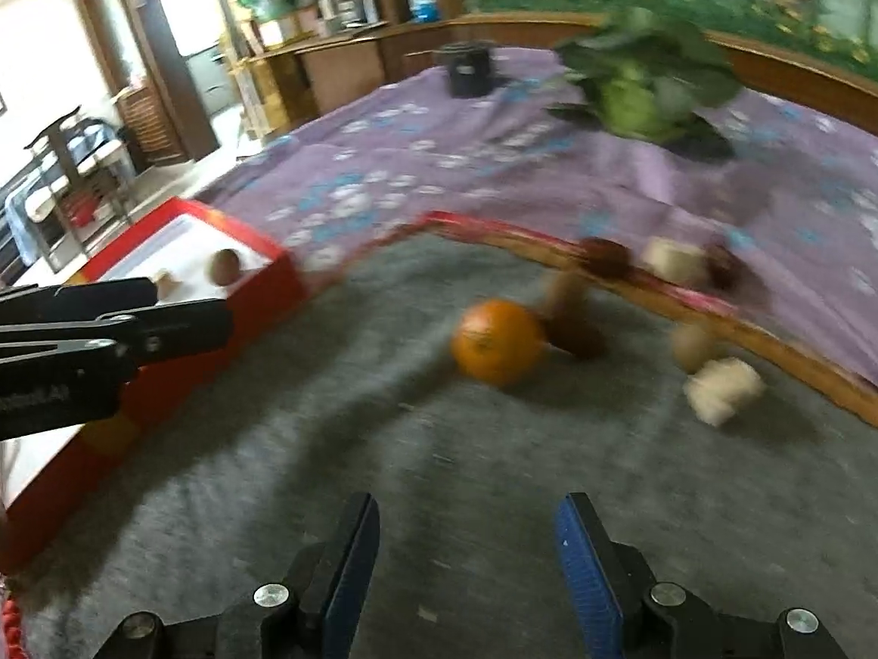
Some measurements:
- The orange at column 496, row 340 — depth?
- about 17.2 cm
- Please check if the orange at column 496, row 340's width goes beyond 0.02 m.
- yep
